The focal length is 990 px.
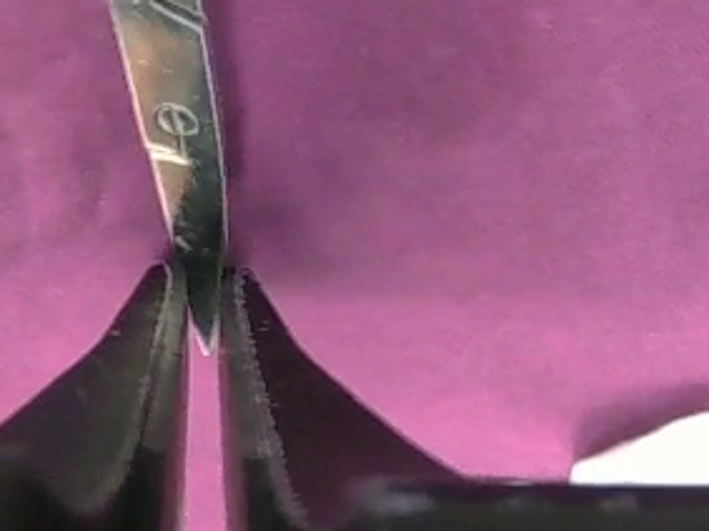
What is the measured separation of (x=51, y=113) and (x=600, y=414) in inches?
4.29

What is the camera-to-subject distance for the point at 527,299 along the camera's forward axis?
150 millimetres

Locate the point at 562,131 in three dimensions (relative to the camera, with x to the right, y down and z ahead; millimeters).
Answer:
(24, -16, 120)

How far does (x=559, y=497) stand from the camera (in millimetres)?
35

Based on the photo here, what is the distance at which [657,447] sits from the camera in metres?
0.18

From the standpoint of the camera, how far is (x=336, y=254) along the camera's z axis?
14.2 cm

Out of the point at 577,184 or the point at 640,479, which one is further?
the point at 577,184

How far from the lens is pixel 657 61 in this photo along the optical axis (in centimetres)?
11.1

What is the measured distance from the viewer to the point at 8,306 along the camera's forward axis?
0.515 feet

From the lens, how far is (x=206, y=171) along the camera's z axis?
0.412 feet

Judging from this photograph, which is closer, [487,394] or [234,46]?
[234,46]

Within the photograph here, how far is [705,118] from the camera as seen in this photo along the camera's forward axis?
0.389 ft

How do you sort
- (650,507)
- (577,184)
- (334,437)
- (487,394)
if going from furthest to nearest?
(487,394), (577,184), (334,437), (650,507)

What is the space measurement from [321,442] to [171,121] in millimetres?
51

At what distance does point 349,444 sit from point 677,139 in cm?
6.1

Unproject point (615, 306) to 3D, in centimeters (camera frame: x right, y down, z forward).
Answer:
(3.7, 0.6, 15.1)

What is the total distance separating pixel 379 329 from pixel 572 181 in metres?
0.04

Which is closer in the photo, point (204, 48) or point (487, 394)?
point (204, 48)

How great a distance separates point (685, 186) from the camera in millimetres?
129

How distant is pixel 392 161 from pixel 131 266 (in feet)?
0.15

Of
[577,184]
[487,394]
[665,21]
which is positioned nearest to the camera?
[665,21]

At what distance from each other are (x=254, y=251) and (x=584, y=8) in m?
0.06

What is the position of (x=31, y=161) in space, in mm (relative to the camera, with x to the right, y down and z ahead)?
(-43, -14, 126)
